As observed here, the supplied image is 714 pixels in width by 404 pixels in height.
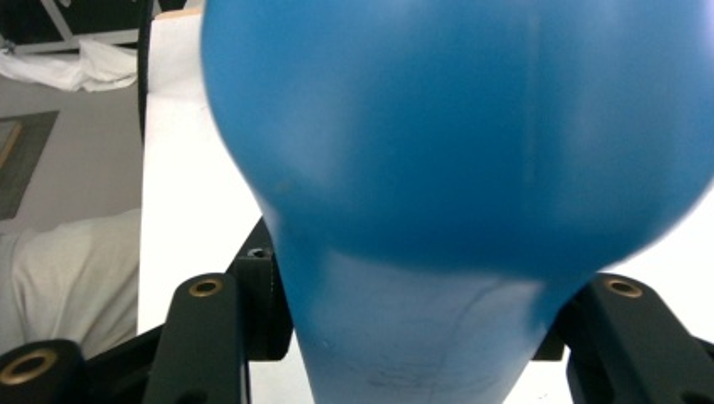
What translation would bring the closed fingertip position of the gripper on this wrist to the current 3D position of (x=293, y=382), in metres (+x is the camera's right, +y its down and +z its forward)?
(-0.046, 0.101, 0.105)

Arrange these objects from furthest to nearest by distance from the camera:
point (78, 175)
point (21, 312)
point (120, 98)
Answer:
point (120, 98)
point (78, 175)
point (21, 312)

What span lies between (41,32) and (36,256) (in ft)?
5.600

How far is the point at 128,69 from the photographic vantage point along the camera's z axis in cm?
160.2

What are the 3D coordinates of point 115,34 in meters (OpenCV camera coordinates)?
(-1.079, -0.749, 1.626)

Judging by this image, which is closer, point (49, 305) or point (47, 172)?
point (49, 305)

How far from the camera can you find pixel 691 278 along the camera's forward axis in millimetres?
267

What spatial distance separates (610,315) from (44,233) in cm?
57.8

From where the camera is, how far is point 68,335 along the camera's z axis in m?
0.400

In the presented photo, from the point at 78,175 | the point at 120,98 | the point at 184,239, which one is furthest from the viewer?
the point at 120,98

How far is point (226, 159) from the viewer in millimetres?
351

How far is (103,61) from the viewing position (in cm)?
159.0

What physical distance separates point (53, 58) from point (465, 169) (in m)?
2.160

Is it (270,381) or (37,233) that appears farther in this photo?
(37,233)

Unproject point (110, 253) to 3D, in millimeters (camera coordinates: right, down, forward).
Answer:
(-294, 62, 434)

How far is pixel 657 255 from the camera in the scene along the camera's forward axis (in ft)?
0.919

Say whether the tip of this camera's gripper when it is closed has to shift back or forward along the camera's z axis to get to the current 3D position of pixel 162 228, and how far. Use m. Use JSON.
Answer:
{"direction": "forward", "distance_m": 0.182}

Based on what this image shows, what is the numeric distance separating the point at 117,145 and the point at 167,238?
1308mm

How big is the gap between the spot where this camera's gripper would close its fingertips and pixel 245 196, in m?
0.232

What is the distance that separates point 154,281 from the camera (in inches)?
10.26

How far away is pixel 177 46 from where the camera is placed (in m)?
0.509

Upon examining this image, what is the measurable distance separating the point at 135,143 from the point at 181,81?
1.089 meters

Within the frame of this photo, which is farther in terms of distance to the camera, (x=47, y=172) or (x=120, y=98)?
(x=120, y=98)

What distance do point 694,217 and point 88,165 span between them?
156.1 cm

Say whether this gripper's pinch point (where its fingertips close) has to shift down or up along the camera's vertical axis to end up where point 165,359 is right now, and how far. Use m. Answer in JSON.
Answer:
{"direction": "down", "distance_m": 0.016}

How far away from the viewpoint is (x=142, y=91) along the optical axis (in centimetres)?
42.2

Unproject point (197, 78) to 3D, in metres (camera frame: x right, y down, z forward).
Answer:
(-0.196, -0.153, 0.450)
